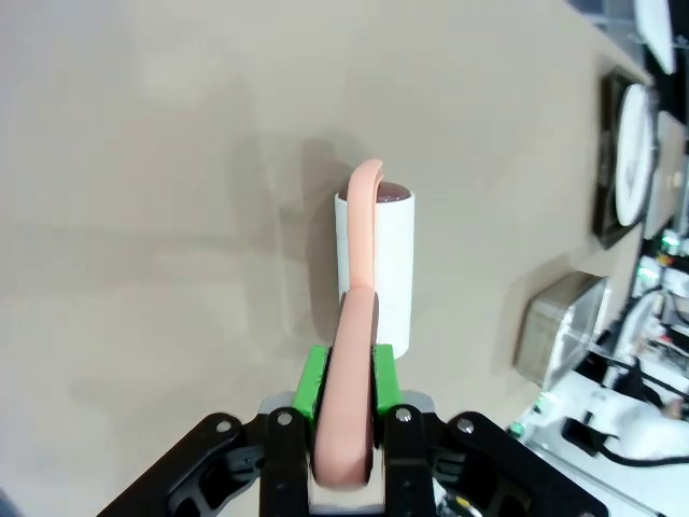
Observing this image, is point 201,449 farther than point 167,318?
No

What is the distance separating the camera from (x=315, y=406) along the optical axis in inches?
4.63

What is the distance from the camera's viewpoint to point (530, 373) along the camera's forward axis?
0.439 metres

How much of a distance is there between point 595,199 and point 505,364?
0.292 metres

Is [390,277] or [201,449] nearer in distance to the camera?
[201,449]

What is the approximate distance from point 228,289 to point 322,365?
0.311ft

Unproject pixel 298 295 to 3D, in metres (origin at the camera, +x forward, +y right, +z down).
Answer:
(0.238, -0.027, 0.019)

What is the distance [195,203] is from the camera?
0.184 m

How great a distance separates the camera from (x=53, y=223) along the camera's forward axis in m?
0.144

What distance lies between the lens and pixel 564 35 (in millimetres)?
346

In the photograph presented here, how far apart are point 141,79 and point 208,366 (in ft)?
0.524

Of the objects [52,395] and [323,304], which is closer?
[52,395]

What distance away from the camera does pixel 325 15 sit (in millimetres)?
190

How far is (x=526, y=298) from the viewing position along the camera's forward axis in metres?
0.432

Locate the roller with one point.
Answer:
(376,270)

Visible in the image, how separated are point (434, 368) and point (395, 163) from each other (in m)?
0.200

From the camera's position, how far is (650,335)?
2.163 meters

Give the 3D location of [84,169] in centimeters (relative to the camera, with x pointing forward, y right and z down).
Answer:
(14.6, -11.7, -4.3)
